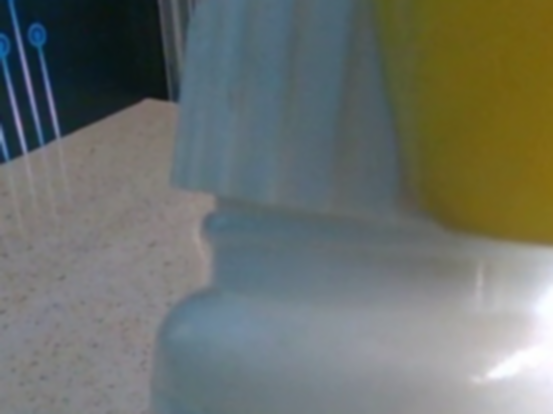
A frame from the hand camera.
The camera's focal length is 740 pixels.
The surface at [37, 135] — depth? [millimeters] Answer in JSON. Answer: {"answer_mm": 632}
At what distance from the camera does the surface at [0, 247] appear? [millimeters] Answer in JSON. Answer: {"answer_mm": 480}
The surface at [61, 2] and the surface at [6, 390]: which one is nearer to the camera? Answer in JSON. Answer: {"answer": "surface at [6, 390]"}
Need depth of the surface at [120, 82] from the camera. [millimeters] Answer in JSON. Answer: {"answer_mm": 709}
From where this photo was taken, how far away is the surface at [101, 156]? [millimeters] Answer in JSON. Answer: {"answer_mm": 616}
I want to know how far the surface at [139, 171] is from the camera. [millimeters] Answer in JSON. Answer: {"answer_mm": 585}
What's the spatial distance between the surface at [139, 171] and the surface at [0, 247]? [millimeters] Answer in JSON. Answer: {"answer_mm": 134}
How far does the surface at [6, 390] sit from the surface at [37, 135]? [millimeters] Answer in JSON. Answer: {"answer_mm": 320}
